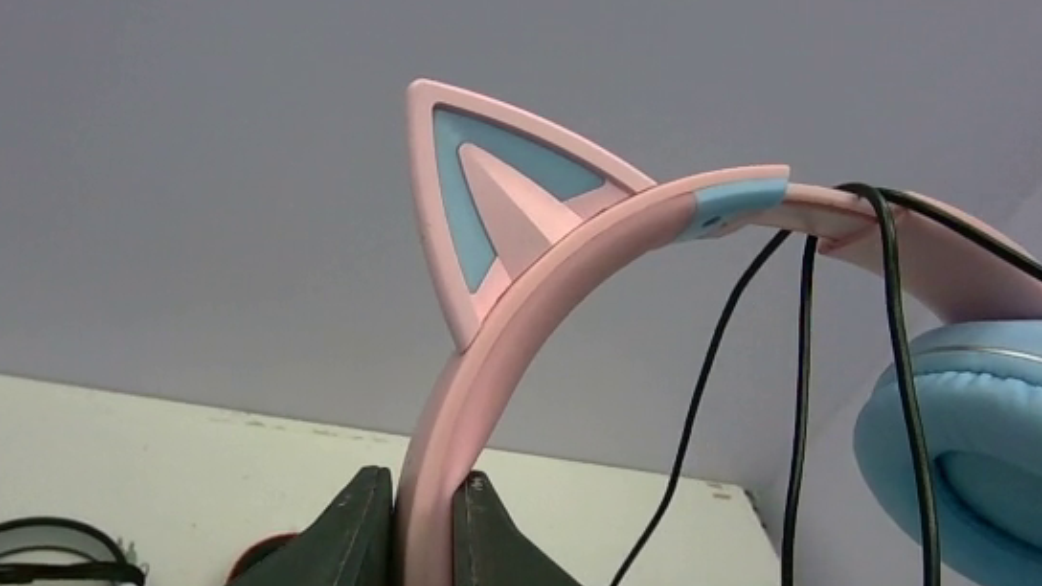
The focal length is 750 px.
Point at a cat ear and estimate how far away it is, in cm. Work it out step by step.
Pixel: (504, 180)
Edge pixels: (408, 93), (544, 251)
Apparent size = sqrt((544 - 408)^2 + (251 - 93)^2) = 208 px
Physical size ≈ 4.0 cm
Distance from the camera = focal length * physical size / apparent size = 750 * 4.0 / 208 = 14.4 cm
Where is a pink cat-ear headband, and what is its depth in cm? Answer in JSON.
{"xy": [533, 215], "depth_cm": 14.4}
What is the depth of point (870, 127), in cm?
70.4
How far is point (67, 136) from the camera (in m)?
0.615
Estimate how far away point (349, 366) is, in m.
0.827
